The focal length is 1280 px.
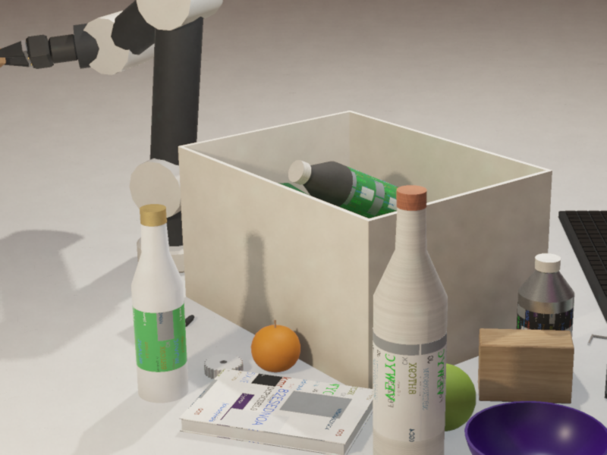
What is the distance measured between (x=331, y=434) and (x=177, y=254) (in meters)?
0.566

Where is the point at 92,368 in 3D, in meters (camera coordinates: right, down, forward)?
(-0.262, 0.176, 1.585)

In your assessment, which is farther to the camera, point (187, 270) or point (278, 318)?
point (187, 270)

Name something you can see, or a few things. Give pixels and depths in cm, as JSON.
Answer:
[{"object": "block", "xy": [525, 365], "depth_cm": 146.5}]

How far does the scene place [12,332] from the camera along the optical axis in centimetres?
169.3

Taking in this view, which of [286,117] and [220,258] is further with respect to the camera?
[286,117]

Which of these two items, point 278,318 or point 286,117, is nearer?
point 278,318

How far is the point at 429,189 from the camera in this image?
178.3cm

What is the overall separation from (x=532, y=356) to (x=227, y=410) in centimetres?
35.3

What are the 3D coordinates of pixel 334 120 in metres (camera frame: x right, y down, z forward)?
(0.046, -0.158, 1.878)

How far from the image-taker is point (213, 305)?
1743 mm

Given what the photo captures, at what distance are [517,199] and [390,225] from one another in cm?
20.6

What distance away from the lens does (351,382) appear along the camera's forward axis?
1520mm

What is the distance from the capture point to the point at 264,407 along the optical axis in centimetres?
144.5

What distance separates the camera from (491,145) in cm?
250.8

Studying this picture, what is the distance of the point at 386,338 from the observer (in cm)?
129.0

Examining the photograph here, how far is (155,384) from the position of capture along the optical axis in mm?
1488

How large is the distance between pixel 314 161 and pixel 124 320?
37.2 cm
